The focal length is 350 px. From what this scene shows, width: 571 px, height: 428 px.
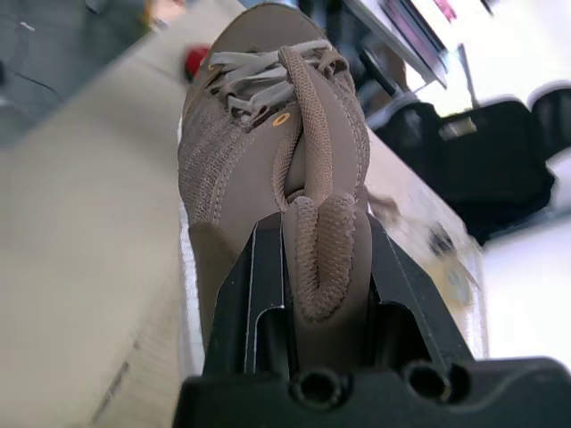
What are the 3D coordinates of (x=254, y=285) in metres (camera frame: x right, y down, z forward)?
(-0.006, 0.013, 0.063)

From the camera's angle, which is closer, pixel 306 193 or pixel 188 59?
pixel 306 193

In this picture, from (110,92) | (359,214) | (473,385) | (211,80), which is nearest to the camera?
(473,385)

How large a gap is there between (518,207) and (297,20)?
3.353ft

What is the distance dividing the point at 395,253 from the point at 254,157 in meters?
0.062

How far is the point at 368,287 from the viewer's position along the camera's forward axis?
0.065 m

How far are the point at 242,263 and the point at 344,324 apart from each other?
0.023 m

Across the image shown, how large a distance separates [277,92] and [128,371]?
297 millimetres

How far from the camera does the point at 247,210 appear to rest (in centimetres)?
10.5

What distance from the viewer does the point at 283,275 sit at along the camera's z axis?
0.065 meters

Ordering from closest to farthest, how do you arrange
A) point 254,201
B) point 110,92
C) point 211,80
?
point 254,201 → point 211,80 → point 110,92

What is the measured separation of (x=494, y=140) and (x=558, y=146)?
0.520 feet

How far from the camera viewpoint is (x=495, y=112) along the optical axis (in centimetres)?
107.3

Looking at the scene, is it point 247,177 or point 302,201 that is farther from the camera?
point 247,177

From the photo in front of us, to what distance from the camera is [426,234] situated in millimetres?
749

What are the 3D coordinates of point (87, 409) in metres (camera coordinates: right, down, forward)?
(-0.167, 0.164, 0.284)

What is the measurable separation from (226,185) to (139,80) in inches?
15.84

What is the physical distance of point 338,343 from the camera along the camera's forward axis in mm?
65

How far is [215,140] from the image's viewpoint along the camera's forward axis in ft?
0.441

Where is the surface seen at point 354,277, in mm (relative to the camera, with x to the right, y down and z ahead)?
(13, 12, 65)

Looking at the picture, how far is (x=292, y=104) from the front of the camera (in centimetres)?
12.7

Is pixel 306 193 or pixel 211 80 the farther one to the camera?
pixel 211 80

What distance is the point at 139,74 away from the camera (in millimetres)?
445
